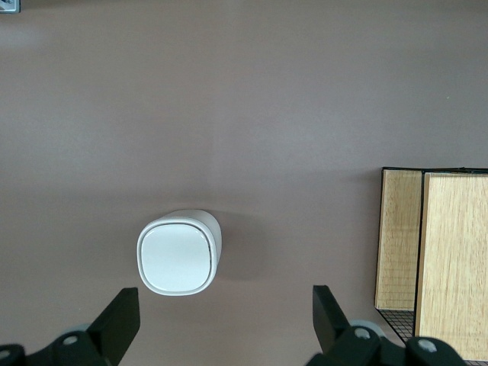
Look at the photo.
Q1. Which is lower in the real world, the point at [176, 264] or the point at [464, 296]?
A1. the point at [176, 264]

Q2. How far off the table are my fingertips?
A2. about 0.458 meters

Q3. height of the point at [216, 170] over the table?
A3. about 0.000 meters

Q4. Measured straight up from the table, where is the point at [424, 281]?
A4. about 0.171 meters

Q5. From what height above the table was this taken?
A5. about 0.608 meters

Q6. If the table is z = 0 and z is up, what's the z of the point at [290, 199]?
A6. about 0.000 meters

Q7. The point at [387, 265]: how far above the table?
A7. about 0.020 meters

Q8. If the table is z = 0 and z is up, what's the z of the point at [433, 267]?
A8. about 0.171 meters

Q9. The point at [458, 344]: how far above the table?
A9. about 0.170 meters

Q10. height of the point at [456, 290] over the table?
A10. about 0.171 meters

